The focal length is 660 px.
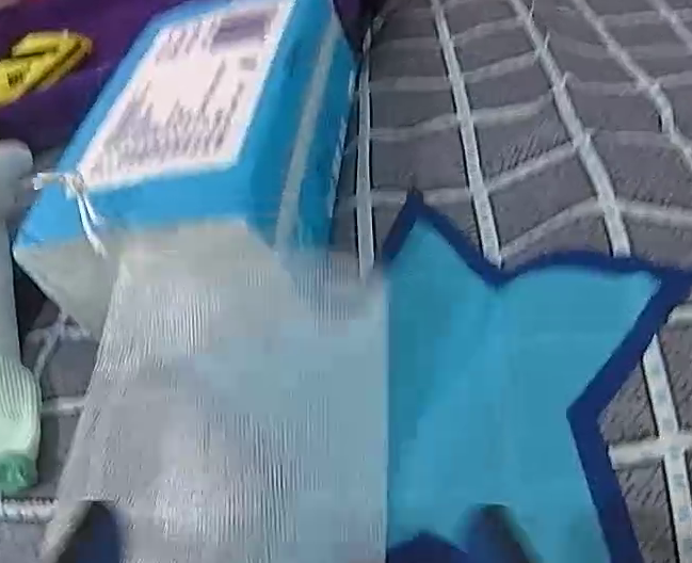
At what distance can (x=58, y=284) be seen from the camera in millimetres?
206

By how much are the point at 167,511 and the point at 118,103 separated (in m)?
0.154

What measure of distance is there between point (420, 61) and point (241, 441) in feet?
0.688

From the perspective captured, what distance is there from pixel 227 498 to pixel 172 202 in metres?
0.085

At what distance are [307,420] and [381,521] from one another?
0.034 meters

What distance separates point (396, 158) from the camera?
25.5cm

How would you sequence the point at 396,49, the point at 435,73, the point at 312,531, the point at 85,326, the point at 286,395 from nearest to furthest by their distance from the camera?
1. the point at 312,531
2. the point at 286,395
3. the point at 85,326
4. the point at 435,73
5. the point at 396,49

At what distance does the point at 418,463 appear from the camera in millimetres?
165

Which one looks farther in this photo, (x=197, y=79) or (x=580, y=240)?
(x=197, y=79)

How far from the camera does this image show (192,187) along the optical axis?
0.608 feet

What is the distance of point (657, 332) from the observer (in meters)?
0.168

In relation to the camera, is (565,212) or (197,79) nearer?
(565,212)

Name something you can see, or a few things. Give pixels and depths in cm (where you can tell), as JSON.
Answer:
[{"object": "blue tissue pack", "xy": [207, 123], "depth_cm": 20.5}, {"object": "blue star", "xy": [505, 368], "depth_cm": 17.5}, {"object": "white mesh bag", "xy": [239, 432]}]

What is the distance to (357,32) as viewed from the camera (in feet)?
1.018

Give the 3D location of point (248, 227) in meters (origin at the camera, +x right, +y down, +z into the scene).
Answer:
(-0.026, -0.015, 0.177)

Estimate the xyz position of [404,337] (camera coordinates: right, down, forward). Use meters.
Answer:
(0.018, 0.017, 0.195)

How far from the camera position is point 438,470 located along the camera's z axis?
0.162m

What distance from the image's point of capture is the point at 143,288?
19.1 cm
